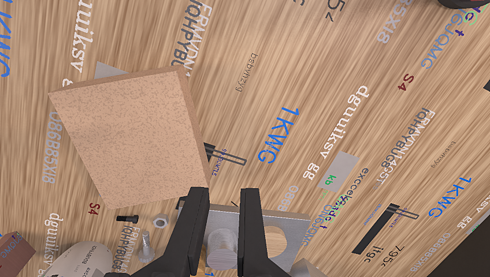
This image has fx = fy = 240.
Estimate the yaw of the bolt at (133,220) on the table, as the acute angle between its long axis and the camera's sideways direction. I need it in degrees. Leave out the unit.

9

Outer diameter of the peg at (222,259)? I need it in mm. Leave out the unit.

45

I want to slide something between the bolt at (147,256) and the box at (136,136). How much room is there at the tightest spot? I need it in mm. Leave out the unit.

79

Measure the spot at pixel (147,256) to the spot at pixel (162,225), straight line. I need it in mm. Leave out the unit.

60

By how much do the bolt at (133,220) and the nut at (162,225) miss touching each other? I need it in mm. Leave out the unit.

23

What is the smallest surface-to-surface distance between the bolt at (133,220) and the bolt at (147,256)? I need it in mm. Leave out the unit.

18

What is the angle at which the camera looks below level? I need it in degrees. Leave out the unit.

64

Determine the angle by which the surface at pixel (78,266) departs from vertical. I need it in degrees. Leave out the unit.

6

